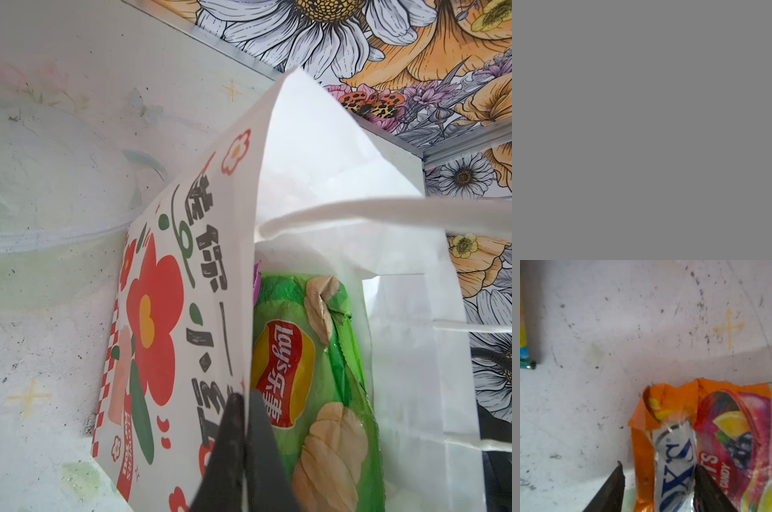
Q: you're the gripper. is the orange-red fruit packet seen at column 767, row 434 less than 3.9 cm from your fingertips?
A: No.
